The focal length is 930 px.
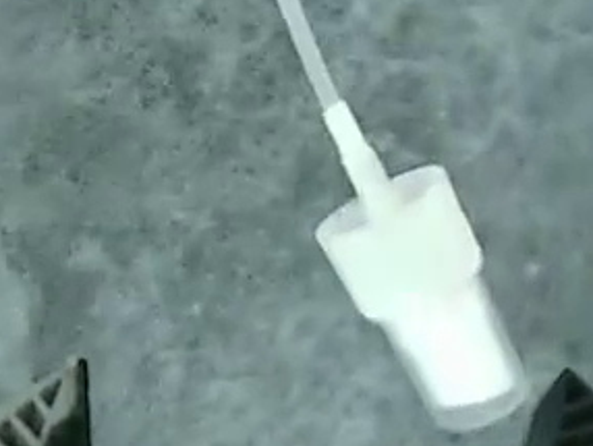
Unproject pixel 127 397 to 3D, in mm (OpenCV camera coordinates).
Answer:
(-29, 30, 156)

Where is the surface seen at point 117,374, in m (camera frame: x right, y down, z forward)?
(-0.030, 0.026, 0.155)

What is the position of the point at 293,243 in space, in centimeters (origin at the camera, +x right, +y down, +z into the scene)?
(-0.1, 0.4, 15.9)

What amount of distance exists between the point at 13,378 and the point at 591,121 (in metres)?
0.107

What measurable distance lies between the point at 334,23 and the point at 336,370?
0.191 ft

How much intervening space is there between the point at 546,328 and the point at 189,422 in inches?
2.47

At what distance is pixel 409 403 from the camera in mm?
161

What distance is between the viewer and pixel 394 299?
0.444 ft

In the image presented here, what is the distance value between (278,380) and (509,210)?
0.048m

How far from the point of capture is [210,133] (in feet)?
0.518

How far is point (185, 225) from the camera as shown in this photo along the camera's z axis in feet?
0.515

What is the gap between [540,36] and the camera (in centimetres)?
16.4

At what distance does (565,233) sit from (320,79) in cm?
4.9

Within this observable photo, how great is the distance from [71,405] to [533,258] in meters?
0.085

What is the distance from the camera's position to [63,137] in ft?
0.508

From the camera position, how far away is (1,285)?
0.503ft

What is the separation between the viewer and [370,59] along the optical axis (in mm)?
161

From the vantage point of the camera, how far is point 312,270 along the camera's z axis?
0.159 m
